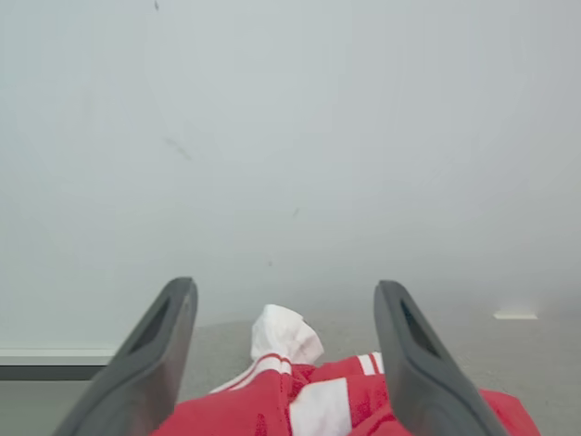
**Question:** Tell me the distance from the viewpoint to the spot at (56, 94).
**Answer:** Somewhere near 0.503 m.

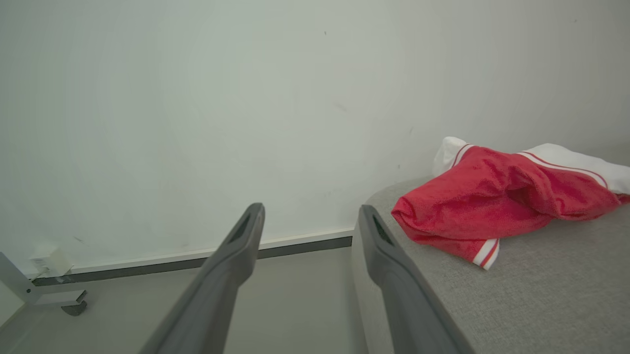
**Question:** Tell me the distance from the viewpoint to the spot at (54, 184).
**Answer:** Somewhere near 0.609 m.

